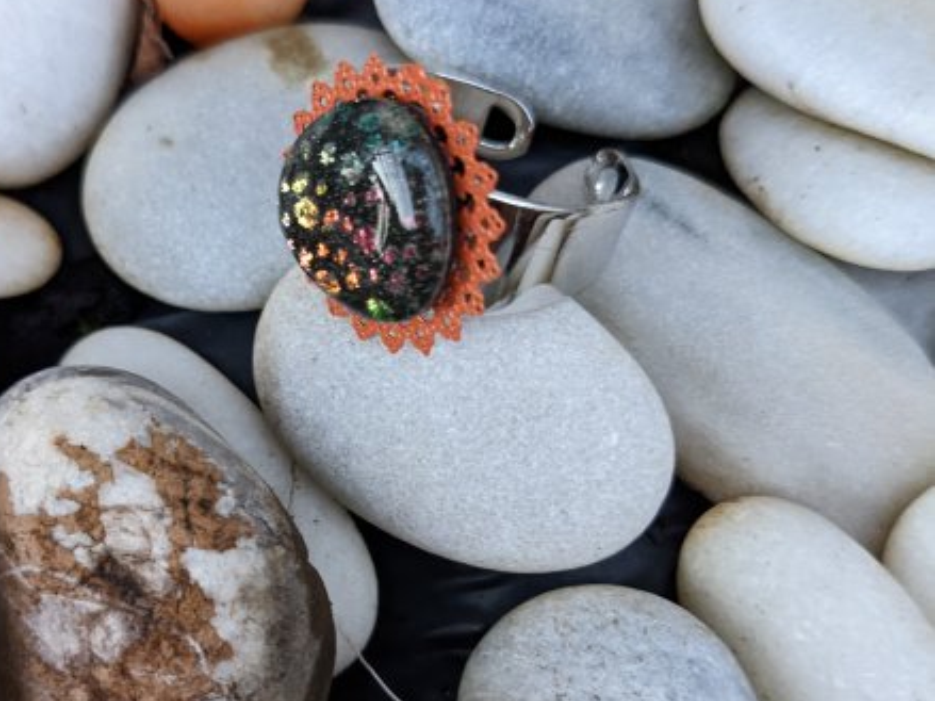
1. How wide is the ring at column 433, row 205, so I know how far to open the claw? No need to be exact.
1 inch
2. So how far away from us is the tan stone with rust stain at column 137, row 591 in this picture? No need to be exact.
6 inches
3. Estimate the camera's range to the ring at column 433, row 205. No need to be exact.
7 inches
